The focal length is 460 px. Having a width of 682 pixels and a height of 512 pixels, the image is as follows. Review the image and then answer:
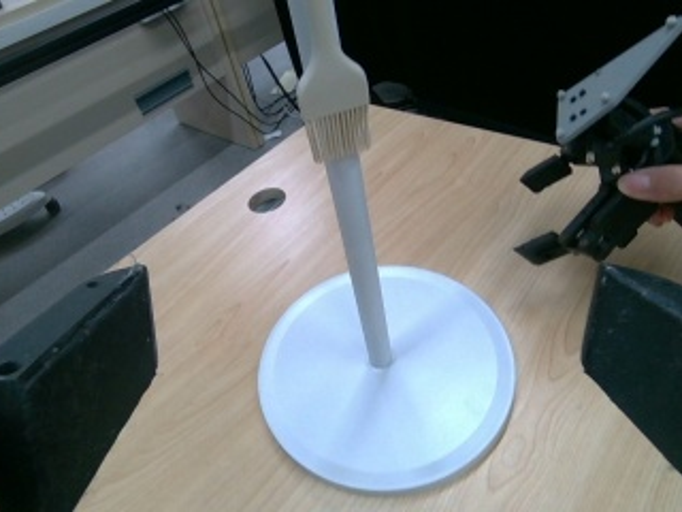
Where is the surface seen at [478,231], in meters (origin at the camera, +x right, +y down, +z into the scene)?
(0.140, -0.025, 0.481)

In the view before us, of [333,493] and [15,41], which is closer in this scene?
[333,493]

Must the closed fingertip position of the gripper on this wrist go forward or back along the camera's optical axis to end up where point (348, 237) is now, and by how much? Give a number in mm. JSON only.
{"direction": "forward", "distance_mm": 167}

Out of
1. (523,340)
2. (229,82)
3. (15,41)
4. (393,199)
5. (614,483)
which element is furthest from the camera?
(229,82)

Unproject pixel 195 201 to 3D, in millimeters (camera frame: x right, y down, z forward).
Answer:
(-529, -196, 1649)

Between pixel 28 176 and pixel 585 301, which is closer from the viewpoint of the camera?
pixel 585 301

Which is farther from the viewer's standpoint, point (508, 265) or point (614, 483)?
point (508, 265)

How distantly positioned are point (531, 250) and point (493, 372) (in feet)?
0.334

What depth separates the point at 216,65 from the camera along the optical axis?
1.588 m

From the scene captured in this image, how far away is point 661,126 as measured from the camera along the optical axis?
317 mm

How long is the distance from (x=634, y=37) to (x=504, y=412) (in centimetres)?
118.5

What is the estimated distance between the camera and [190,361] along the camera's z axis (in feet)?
1.401

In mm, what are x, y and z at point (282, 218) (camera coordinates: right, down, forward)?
(-71, -45, 553)

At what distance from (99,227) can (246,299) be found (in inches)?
56.14

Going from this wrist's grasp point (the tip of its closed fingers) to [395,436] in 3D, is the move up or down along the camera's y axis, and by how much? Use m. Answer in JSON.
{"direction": "down", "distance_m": 0.124}

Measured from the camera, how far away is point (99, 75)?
1.309 meters

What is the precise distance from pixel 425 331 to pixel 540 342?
3.60 inches

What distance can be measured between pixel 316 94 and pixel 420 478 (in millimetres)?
257

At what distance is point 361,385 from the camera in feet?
1.219

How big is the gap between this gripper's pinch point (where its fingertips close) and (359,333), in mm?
299

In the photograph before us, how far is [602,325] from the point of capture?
91mm

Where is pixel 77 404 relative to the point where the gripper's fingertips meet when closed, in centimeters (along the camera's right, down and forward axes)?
(-4.3, 1.5, -4.7)

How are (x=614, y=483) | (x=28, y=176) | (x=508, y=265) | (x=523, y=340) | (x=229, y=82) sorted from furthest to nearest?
(x=229, y=82) → (x=28, y=176) → (x=508, y=265) → (x=523, y=340) → (x=614, y=483)

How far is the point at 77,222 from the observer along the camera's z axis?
1.687 meters

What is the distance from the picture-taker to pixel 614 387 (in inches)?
3.50

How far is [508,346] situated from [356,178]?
0.208 m

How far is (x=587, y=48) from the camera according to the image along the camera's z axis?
48.28 inches
